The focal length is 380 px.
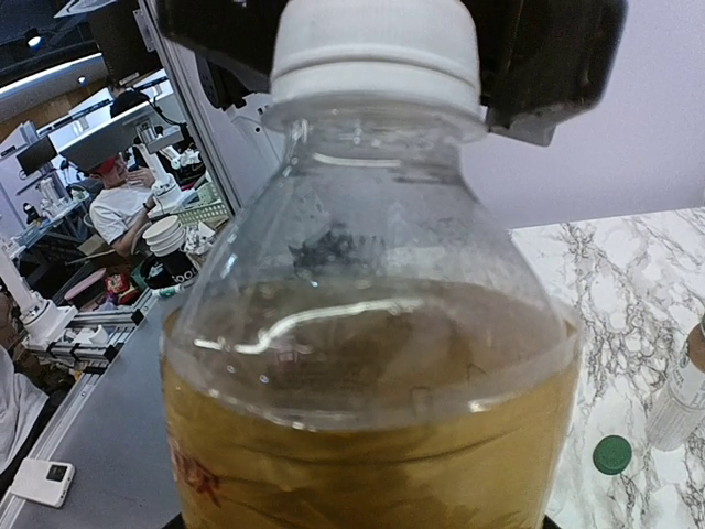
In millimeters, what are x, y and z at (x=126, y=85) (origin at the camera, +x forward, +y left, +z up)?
(728, 510, 414)

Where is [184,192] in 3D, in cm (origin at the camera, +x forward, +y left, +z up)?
(131.6, 59.0, 25.8)

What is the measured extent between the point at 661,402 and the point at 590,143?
46.4 cm

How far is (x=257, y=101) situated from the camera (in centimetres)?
41.6

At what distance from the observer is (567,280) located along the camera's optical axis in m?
0.49

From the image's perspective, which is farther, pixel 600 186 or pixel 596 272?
pixel 600 186

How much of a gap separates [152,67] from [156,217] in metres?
0.65

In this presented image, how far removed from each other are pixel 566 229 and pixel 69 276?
3.63 meters

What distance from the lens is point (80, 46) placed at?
144.19 inches

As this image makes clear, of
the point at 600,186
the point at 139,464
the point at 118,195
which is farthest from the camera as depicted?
the point at 118,195

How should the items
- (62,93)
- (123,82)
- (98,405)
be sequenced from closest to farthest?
(98,405) → (123,82) → (62,93)

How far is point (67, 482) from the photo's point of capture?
1.336 feet

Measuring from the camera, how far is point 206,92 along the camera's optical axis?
0.42 m

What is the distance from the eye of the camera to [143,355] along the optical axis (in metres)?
0.63

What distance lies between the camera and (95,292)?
232.3 cm

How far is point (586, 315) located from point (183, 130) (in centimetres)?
88.6

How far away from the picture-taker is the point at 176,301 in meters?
0.76

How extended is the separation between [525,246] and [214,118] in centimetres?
61.7

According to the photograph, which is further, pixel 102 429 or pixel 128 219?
pixel 128 219

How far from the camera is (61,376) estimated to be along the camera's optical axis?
1948 mm

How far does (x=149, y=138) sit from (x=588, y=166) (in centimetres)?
97.6

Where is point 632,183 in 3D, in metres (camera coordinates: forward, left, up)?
(0.565, -0.549, 0.148)

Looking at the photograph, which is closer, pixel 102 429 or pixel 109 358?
pixel 102 429
